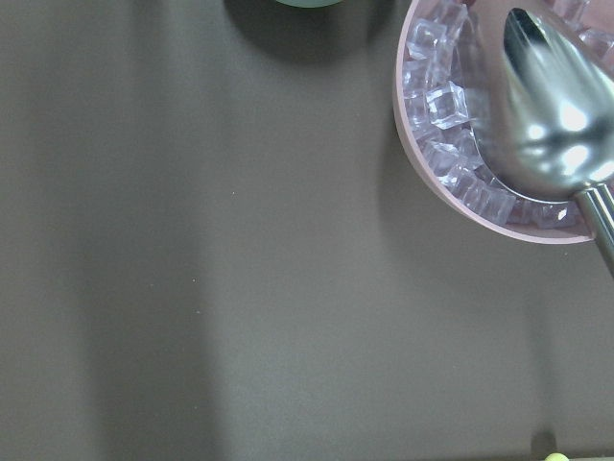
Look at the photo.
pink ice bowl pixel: <449, 107>
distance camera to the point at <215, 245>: 35.2 centimeters
